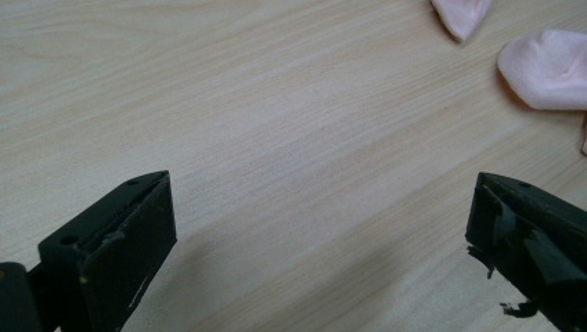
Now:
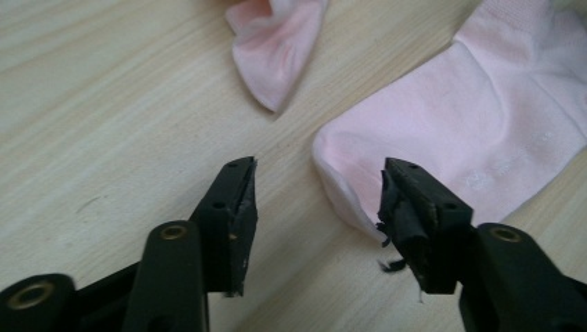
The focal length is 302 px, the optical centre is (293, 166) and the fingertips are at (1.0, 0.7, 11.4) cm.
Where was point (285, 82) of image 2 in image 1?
[476, 20]
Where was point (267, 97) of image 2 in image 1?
[460, 28]
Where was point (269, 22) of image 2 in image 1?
out of view
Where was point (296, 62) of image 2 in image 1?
[484, 8]
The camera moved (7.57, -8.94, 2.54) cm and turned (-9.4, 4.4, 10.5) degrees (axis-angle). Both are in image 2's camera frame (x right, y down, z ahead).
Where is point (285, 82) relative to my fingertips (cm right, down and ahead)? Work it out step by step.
Match in image 1: (476, 20)
Lens distortion: small
With the camera's turn undone = (476, 20) rotated by (9.4, -4.4, -10.5) degrees = (428, -71)
Shift in y = -71 - 82 = -153 px
Pixels from centre = -71 - 166 = -237 px
Depth = (focal length * move down - pixels from centre * move ahead) / shift = (302 * (-8.94) - (-237) * 2.54) / (-153) = (-2699.88 - (-601.98)) / (-153) = -2097.9 / (-153) = 13.7 cm
Right of the camera = (x - centre x) * depth / focal length = (285 - 293) * 13.7 / 302 = -0.4 cm
Down from the camera = (y - centre y) * depth / focal length = (82 - 166) * 13.7 / 302 = -3.8 cm
Offset = (right, down, depth) - fingertips = (-0.4, -3.8, 13.7) - (1.0, 0.7, 11.4) = (-1.4, -4.5, 2.3) cm
Between the fingers? no
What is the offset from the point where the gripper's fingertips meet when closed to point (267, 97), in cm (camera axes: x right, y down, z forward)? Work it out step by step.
Match in image 1: (460, 28)
Lens distortion: small
With the camera's turn undone = (460, 28) rotated by (9.4, -4.4, -10.5) degrees = (412, -60)
Shift in y = -60 - 97 = -157 px
Pixels from centre = -60 - 166 = -226 px
Depth = (focal length * move down - pixels from centre * move ahead) / shift = (302 * (-8.94) - (-226) * 2.54) / (-157) = (-2699.88 - (-574.04)) / (-157) = -2125.84 / (-157) = 13.5 cm
Right of the camera = (x - centre x) * depth / focal length = (267 - 293) * 13.5 / 302 = -1.2 cm
Down from the camera = (y - centre y) * depth / focal length = (97 - 166) * 13.5 / 302 = -3.1 cm
Offset = (right, down, depth) - fingertips = (-1.2, -3.1, 13.5) - (1.0, 0.7, 11.4) = (-2.2, -3.8, 2.1) cm
Between the fingers? no
